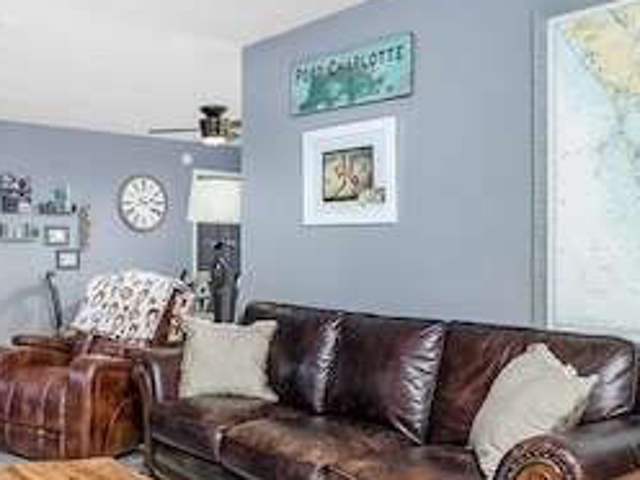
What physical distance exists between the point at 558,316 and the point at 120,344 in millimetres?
2575

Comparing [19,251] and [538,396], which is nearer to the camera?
[538,396]

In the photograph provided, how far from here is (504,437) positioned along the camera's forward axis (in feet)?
8.12

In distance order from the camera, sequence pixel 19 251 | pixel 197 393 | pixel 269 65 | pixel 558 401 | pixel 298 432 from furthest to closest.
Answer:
pixel 19 251 → pixel 269 65 → pixel 197 393 → pixel 298 432 → pixel 558 401

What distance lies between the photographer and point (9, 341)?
6.53 metres

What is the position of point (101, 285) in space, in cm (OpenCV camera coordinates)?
(-164, 34, 529)

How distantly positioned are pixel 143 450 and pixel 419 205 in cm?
192

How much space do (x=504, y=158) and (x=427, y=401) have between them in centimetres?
108

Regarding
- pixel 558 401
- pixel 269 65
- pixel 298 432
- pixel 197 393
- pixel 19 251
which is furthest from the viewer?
pixel 19 251

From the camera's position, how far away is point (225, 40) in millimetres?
4446

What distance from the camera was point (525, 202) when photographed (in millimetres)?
3245

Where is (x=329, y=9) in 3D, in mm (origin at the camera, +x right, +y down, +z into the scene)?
(15, -1200, 3981)

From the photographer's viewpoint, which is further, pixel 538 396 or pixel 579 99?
pixel 579 99

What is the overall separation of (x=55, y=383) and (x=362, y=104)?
2216 mm

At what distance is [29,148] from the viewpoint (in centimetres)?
676

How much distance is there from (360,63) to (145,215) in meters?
4.33

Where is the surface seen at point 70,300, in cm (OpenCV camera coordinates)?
(-248, 60, 697)

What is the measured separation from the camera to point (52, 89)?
548cm

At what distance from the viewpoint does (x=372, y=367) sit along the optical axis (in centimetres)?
320

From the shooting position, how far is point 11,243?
6583 mm

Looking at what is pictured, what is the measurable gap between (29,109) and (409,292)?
416cm

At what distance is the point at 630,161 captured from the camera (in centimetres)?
293

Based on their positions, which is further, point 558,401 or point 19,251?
point 19,251
